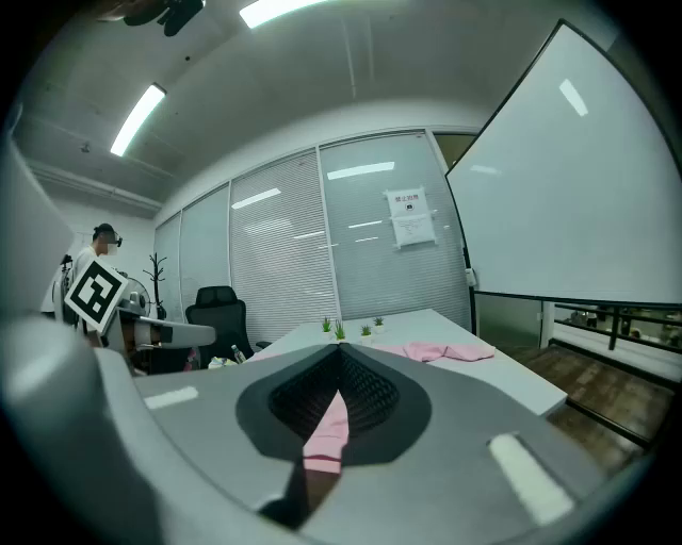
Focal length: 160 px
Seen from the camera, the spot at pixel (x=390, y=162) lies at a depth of 125.6 centimeters.
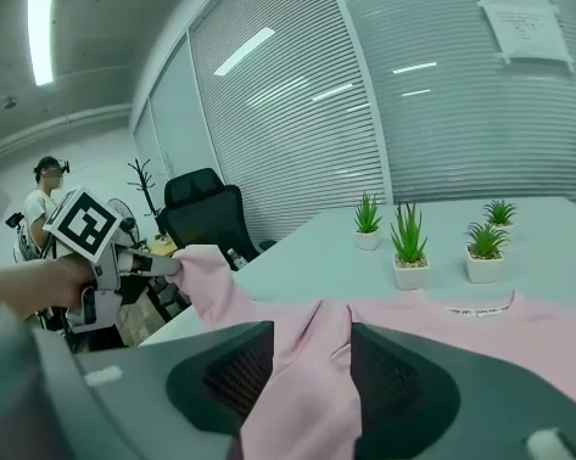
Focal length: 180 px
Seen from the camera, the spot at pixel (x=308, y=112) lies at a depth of 77.5 centimeters.
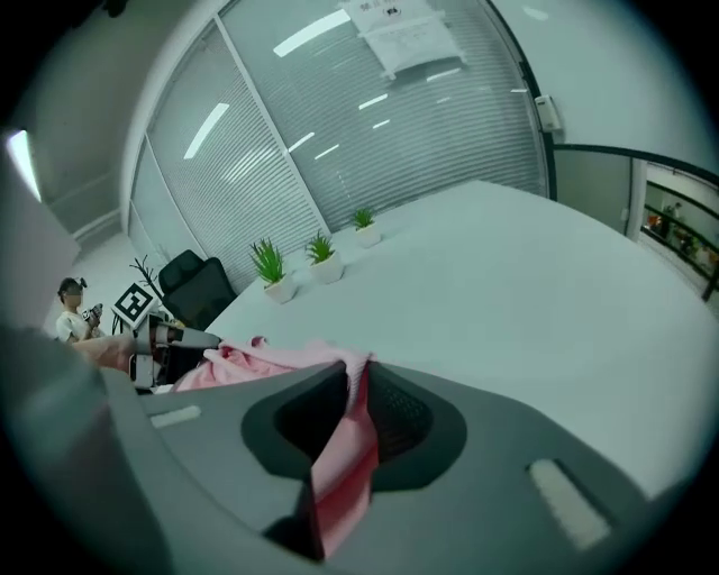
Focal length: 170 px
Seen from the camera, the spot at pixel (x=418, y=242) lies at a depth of 29.3 centimeters.
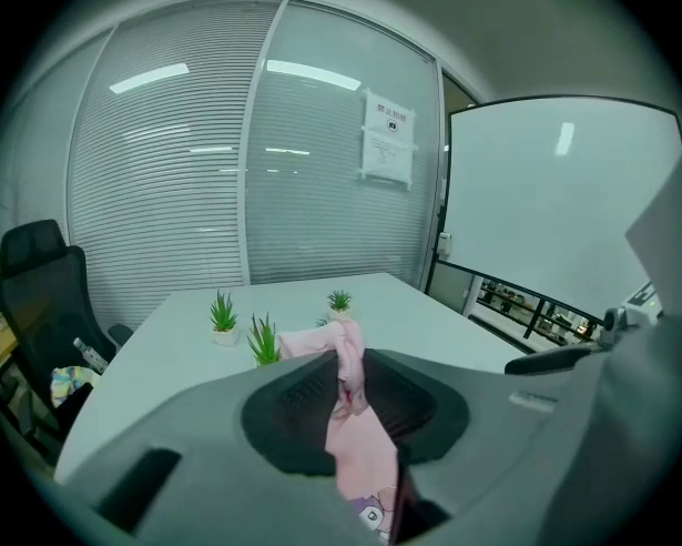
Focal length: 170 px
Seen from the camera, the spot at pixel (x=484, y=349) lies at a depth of 33.2 centimeters.
